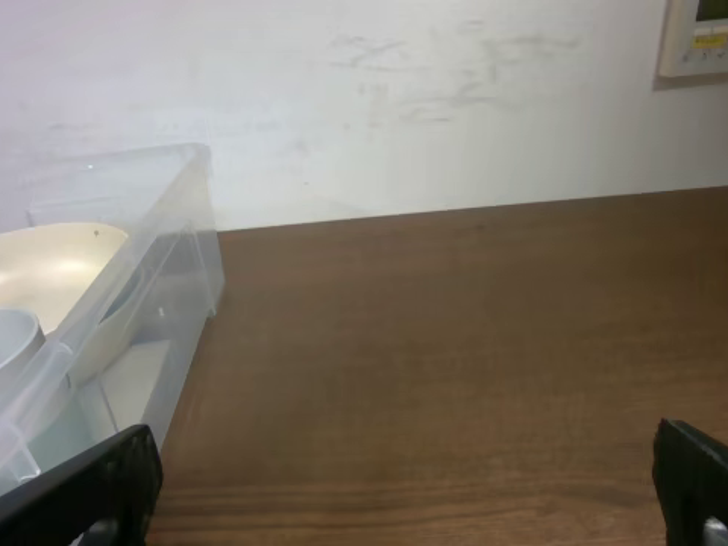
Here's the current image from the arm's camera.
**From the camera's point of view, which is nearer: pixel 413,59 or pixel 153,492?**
Pixel 153,492

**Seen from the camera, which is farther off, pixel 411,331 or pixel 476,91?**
Pixel 476,91

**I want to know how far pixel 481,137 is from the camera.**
22.2 inches

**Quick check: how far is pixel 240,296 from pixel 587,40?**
17.7 inches

